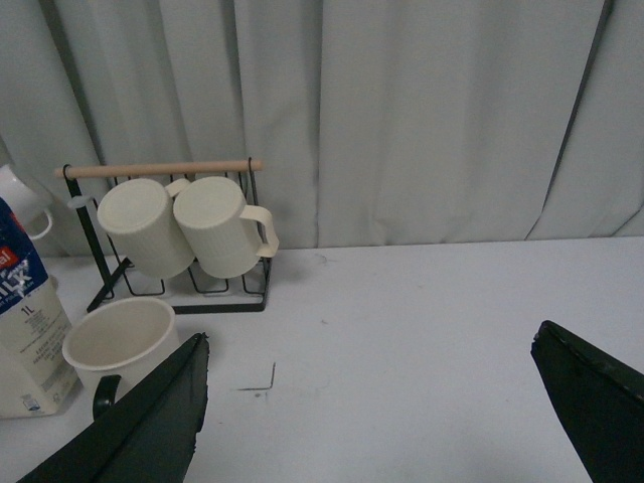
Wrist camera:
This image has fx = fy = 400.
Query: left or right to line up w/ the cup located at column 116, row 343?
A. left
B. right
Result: A
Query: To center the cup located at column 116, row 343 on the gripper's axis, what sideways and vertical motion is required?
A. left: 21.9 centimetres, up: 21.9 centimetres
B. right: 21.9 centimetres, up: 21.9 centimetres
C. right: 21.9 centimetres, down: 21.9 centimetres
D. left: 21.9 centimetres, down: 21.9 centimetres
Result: D
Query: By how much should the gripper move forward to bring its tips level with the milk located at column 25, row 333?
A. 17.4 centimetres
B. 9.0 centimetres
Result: A
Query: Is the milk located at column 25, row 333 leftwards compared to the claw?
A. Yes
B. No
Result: A
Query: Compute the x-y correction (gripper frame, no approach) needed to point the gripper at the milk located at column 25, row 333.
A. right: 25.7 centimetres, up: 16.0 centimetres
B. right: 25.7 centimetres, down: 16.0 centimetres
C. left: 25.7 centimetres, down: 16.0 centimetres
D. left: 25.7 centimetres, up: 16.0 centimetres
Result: C
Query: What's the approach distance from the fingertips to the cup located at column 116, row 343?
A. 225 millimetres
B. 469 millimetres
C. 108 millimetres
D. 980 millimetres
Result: A
